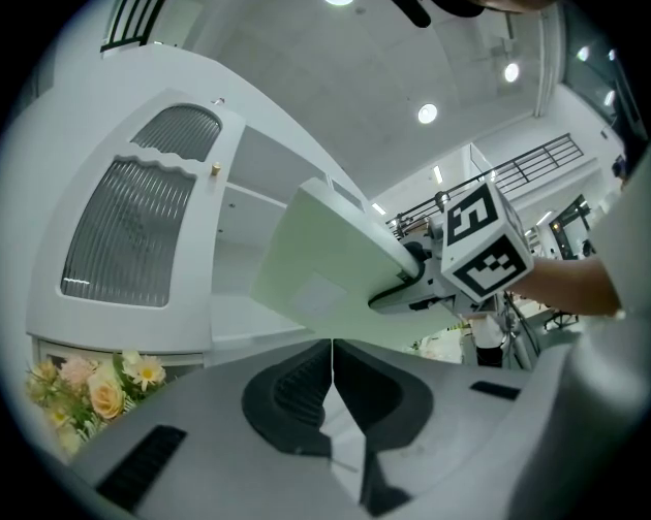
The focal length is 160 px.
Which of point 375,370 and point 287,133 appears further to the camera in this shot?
point 287,133

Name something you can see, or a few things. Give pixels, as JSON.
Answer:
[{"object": "gallery railing", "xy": [534, 165]}]

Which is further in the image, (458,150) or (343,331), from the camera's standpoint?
(458,150)

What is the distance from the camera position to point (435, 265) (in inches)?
5.97

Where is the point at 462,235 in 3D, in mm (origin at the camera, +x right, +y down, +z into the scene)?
(114, -20, 104)

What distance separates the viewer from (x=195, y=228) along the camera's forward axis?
21.3cm

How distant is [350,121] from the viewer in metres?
2.876

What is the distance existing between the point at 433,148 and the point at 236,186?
17.938 feet

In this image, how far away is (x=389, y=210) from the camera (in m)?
5.274

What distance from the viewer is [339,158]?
12.280 feet

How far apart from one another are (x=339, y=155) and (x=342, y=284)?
4486 mm

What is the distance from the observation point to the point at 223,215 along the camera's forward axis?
369mm

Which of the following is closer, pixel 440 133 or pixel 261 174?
pixel 261 174

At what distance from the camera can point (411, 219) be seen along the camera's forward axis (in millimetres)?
4308

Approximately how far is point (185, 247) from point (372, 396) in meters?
0.288

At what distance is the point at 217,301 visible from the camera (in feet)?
1.312

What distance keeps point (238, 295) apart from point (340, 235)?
0.437 metres

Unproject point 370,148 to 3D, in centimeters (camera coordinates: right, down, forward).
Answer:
(117.2, -297.0, 350.0)
